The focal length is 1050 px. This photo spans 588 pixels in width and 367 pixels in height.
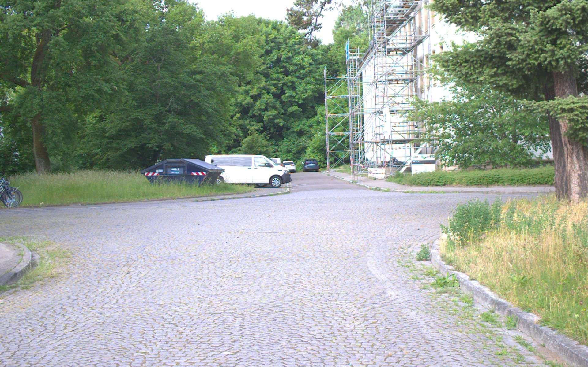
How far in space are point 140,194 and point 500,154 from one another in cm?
1662

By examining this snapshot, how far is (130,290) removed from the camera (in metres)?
13.2

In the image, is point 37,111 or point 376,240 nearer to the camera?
point 376,240

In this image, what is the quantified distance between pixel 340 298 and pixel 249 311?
60.2 inches

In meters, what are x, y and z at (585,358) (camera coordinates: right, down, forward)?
(2.17, 1.32, 7.77)

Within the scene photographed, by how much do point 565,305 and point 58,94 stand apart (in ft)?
179

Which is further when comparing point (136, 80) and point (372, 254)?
point (136, 80)

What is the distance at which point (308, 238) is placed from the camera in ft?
66.2

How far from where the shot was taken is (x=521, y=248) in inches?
528

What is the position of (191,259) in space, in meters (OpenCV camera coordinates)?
(-1.64, 1.28, 17.08)

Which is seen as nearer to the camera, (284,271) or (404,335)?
(404,335)

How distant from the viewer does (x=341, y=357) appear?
26.9ft

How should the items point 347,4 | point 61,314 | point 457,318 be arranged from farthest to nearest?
point 347,4
point 61,314
point 457,318

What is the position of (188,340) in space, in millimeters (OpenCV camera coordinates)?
(-902, 1389, 9133)

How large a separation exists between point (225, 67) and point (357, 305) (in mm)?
69106

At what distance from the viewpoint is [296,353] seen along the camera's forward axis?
8.33 metres

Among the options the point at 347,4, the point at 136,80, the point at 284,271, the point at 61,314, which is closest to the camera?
the point at 61,314

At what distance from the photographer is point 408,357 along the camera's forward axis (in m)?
8.17

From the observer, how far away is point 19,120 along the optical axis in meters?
66.7

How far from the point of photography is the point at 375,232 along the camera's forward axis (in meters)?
21.6

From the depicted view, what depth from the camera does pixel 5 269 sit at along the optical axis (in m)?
16.1

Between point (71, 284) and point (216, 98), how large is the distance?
208 feet

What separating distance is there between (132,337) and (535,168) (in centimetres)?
3758
